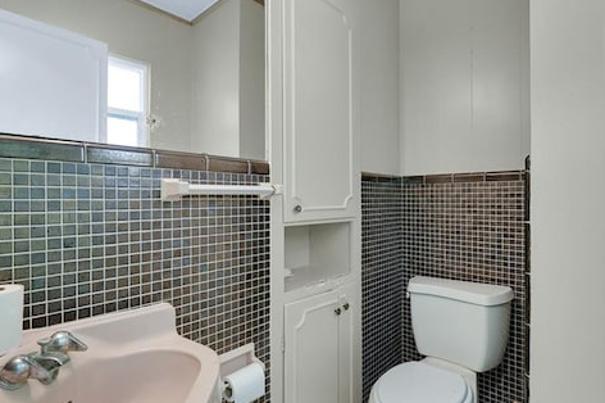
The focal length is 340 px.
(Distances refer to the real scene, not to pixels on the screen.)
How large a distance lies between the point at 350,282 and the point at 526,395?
797mm

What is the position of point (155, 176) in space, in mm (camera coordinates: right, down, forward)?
(-441, -76, 1041)

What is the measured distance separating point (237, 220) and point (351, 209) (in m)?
0.66

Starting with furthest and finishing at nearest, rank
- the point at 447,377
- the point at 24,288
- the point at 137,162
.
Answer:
the point at 447,377 → the point at 137,162 → the point at 24,288

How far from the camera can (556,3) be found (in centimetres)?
98

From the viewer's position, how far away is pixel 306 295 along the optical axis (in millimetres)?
1463

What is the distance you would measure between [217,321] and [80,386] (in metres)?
0.44

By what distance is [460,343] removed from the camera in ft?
5.37

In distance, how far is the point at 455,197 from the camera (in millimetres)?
1936

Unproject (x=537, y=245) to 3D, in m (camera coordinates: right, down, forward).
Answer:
(0.73, 0.14, 1.03)

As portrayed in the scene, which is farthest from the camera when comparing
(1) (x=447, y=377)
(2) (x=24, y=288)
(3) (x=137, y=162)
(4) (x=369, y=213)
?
(4) (x=369, y=213)

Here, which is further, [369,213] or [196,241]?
[369,213]

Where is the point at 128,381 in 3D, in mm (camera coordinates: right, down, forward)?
(-444, 462, 894)

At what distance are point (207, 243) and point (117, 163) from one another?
1.22 ft

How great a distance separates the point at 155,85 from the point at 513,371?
2.09 meters

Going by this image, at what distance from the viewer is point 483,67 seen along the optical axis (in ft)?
6.05

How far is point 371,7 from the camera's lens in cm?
190

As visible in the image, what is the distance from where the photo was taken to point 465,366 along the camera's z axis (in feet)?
5.38

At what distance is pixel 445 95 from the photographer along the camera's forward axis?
197cm

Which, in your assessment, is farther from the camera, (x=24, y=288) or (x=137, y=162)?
(x=137, y=162)

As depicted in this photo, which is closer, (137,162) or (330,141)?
(137,162)

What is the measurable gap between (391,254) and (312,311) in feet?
2.50

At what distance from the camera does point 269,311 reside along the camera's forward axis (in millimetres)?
1338
